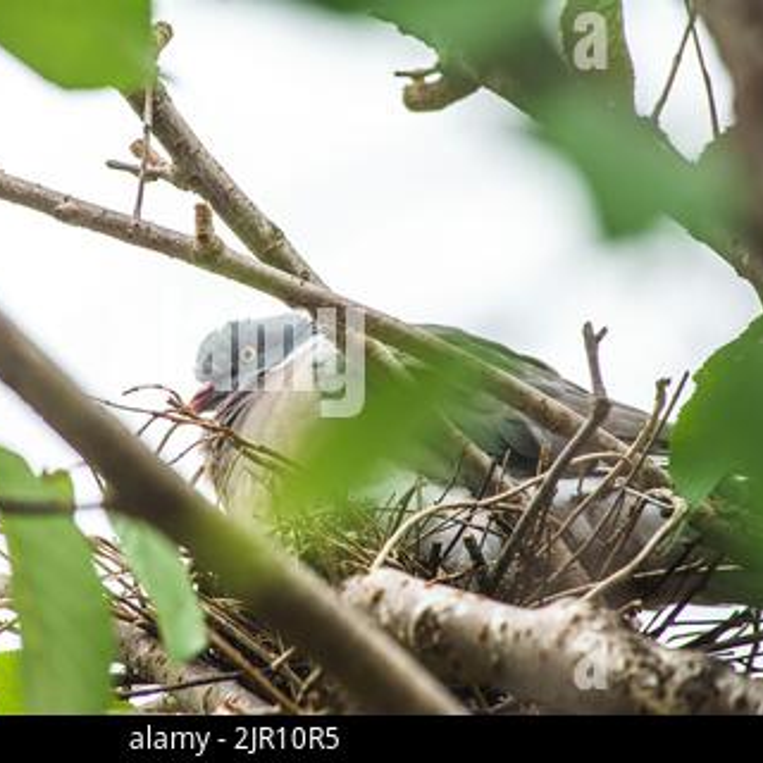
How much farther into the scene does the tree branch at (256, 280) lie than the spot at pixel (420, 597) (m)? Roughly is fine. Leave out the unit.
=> 0.4
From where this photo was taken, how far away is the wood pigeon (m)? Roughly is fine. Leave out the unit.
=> 1.8
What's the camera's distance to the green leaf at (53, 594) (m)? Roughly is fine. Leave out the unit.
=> 0.9
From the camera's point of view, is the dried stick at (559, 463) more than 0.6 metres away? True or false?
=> true
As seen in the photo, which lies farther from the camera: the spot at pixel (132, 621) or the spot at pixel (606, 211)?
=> spot at pixel (132, 621)
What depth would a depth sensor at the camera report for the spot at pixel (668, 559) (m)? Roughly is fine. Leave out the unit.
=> 1.5
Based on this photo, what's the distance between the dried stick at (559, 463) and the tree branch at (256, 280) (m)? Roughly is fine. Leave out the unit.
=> 0.2
